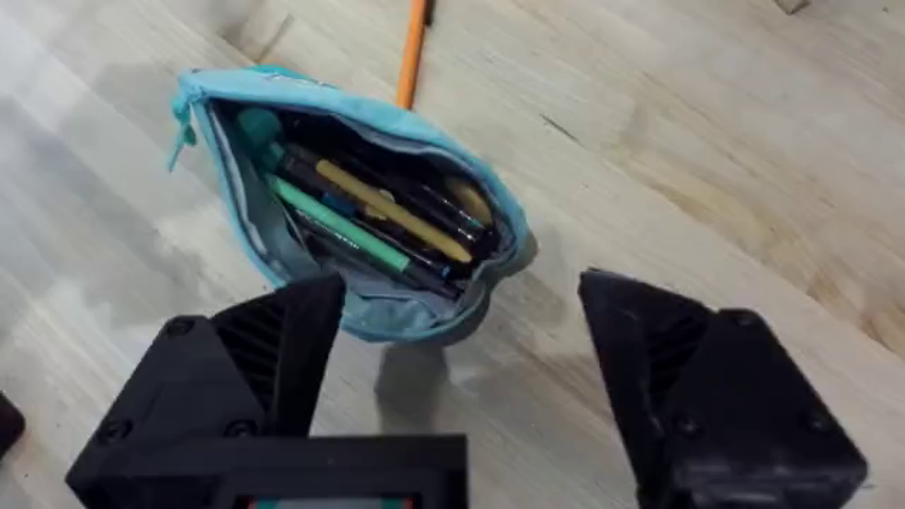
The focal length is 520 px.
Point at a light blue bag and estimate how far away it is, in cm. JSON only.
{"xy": [398, 313], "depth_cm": 27.1}
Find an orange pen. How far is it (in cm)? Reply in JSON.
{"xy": [410, 78], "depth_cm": 36.1}
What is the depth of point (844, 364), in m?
0.304
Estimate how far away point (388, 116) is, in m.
0.266
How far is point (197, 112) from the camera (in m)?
0.270
